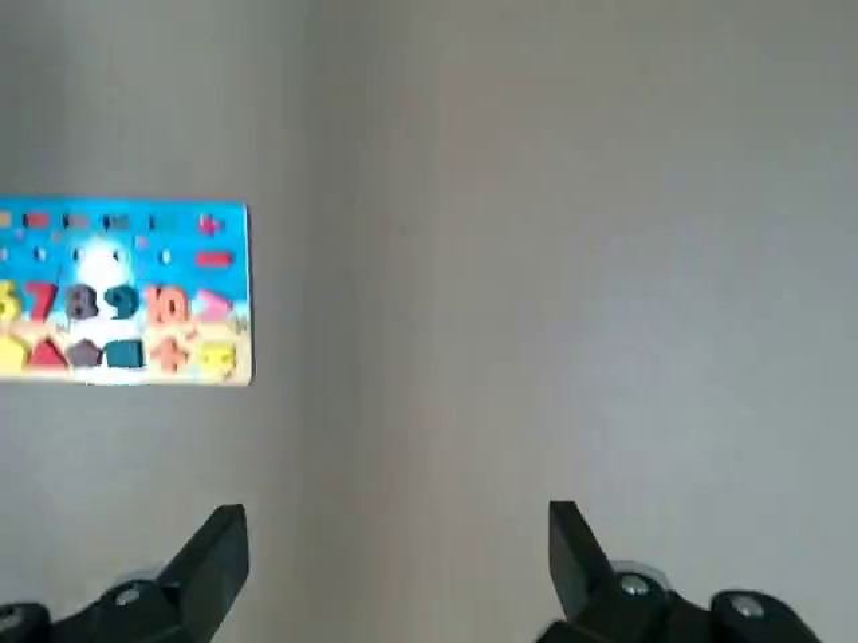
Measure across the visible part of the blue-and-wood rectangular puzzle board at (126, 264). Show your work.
True span ≈ 18.3 cm
Opposite edges: (125, 384), (127, 199)
Apparent span = sqrt((127 - 125)^2 + (384 - 199)^2) = 185 px
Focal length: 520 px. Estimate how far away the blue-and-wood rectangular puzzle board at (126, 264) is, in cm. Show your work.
Depth = focal length * true span / apparent span = 520 * 18.3 / 185 = 51.4 cm
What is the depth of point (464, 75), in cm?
47.1
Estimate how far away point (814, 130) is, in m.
0.474
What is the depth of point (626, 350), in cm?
51.4
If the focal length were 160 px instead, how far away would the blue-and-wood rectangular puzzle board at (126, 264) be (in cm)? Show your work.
Depth = focal length * true span / apparent span = 160 * 18.3 / 185 = 15.8 cm
